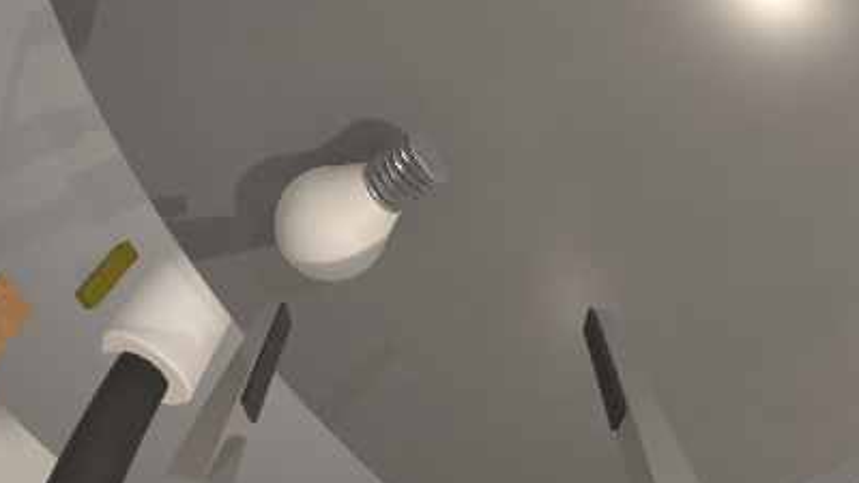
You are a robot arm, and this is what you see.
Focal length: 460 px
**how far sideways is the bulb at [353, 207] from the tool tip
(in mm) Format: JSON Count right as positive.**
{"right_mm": -35}

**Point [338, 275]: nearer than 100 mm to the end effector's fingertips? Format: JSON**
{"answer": true}

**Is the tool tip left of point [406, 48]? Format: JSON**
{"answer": false}

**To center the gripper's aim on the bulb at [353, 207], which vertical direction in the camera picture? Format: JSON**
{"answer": "up"}

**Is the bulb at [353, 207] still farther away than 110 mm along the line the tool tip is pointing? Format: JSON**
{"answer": false}

